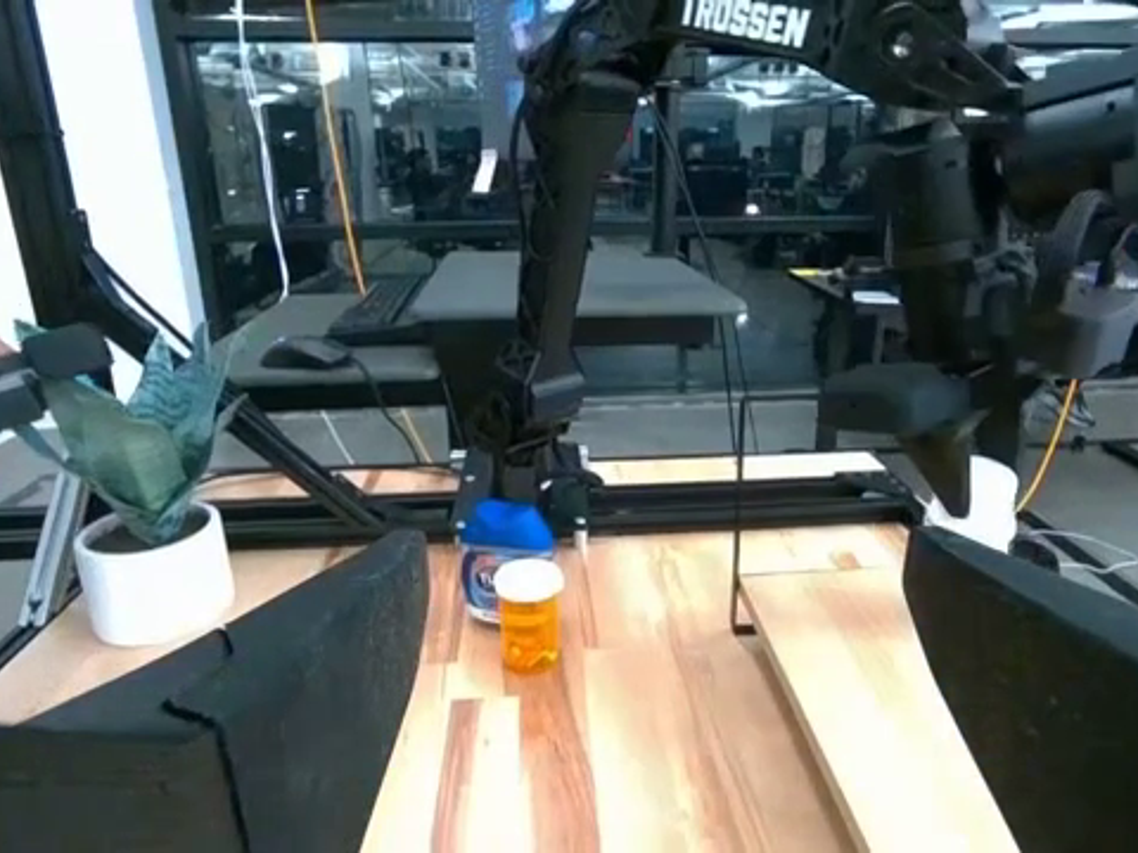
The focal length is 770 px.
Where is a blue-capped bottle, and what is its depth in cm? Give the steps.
Pixel: (508, 534)
Edge pixels: (462, 592), (534, 507)
Size in pixels = √((534 - 462)² + (592 - 507)²) = 111 px
Real size ≈ 8.4 cm
Distance = focal length · real size / size in pixels = 770 · 8.4 / 111 = 58.3 cm
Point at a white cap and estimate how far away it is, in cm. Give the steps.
Pixel: (529, 579)
Edge pixels: (494, 581), (563, 581)
Size in pixels = 563 - 494 = 69 px
Real size ≈ 4.6 cm
Distance = focal length · real size / size in pixels = 770 · 4.6 / 69 = 51.3 cm
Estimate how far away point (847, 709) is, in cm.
41.8
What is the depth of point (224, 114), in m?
3.393
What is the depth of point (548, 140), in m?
0.540
